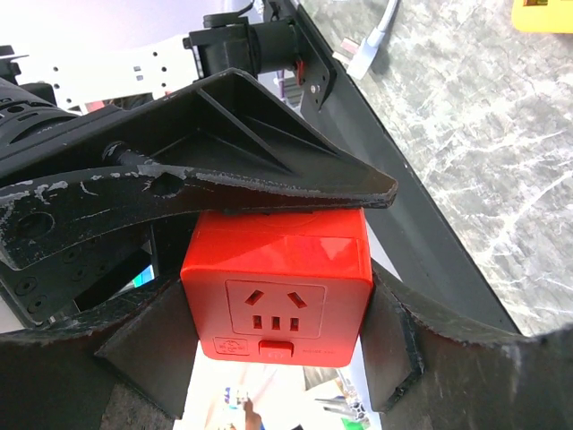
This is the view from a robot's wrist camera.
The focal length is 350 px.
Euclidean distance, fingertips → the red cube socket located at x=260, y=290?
approx. 57mm
